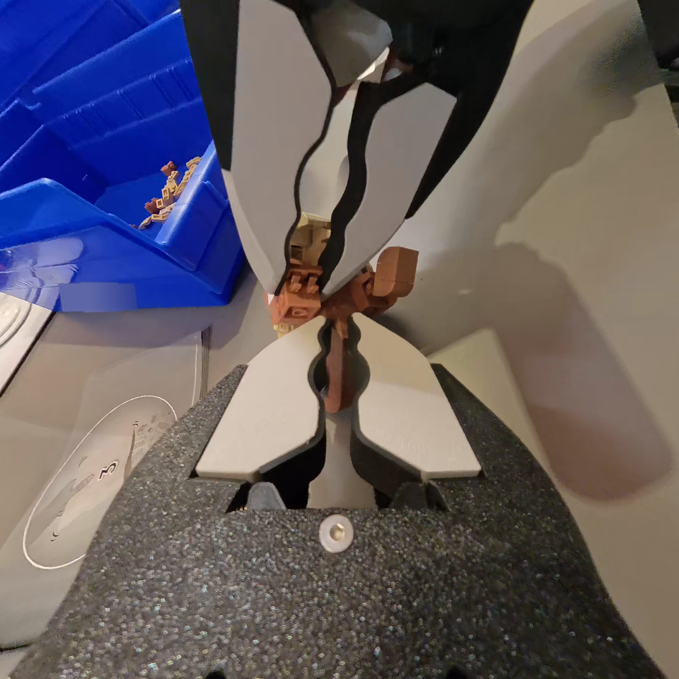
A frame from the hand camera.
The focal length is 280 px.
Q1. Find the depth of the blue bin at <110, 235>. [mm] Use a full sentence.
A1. The blue bin at <110, 235> has a depth from the camera of 165 millimeters.

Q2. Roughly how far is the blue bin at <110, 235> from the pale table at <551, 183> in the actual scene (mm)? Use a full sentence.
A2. The distance from the blue bin at <110, 235> to the pale table at <551, 183> is 283 millimeters.

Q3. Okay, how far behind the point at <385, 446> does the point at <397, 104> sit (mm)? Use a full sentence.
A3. Along the optical axis, the point at <397, 104> is offset behind the point at <385, 446> by 21 millimeters.

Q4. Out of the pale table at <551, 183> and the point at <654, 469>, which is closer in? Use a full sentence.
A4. The pale table at <551, 183> and the point at <654, 469> differ in depth, and the closer of them is the point at <654, 469>.

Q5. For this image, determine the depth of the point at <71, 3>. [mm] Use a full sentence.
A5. In camera coordinates, the point at <71, 3> has a depth of 246 millimeters.

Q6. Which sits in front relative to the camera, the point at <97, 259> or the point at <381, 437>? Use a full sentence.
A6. Measured from the camera, the closer of the point at <97, 259> and the point at <381, 437> is the point at <381, 437>.

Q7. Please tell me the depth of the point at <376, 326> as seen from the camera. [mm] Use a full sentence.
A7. Relative to the camera, the point at <376, 326> sits at a depth of 116 millimeters.

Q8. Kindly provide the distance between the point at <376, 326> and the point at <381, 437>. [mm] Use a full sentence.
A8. The point at <376, 326> and the point at <381, 437> are 54 millimeters apart.

